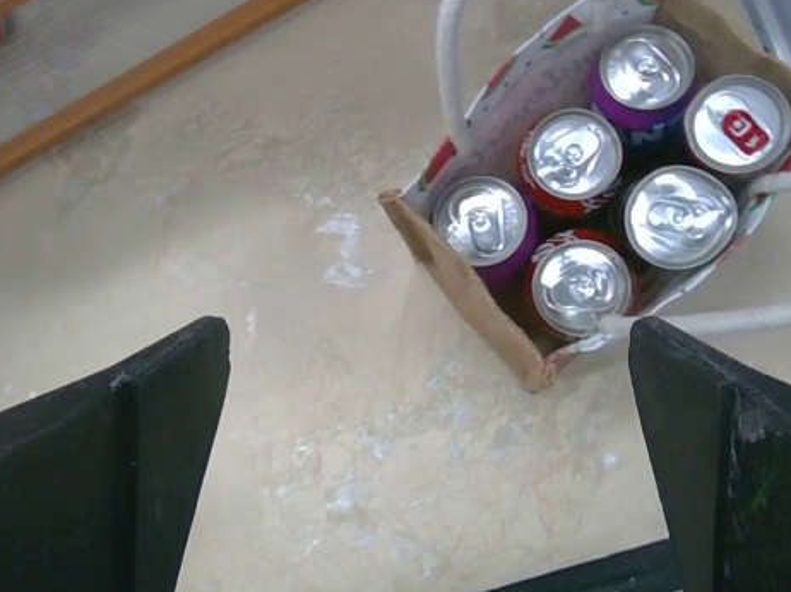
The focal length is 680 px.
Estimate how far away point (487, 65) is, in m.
0.529
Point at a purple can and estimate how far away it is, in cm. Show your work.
Pixel: (485, 218)
Edge pixels: (452, 187), (526, 261)
Size in the image = √((526 − 452)² + (261 − 187)²) = 105 px
True size ≈ 6.1 cm
Distance = focal length × true size ÷ size in the image = 680 × 6.1 ÷ 105 = 39.5 cm
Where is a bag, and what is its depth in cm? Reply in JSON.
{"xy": [543, 79], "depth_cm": 40.2}
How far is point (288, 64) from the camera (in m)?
0.549
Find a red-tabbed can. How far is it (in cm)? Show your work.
Pixel: (569, 156)
Edge pixels: (533, 201), (608, 126)
Size in the image = √((608 − 533)² + (201 − 126)²) = 106 px
True size ≈ 6.1 cm
Distance = focal length × true size ÷ size in the image = 680 × 6.1 ÷ 106 = 39.1 cm
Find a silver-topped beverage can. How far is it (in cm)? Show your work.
Pixel: (680, 209)
Edge pixels: (624, 218), (737, 218)
Size in the image = 737 − 624 = 113 px
True size ≈ 5.6 cm
Distance = focal length × true size ÷ size in the image = 680 × 5.6 ÷ 113 = 33.7 cm
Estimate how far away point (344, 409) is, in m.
0.500
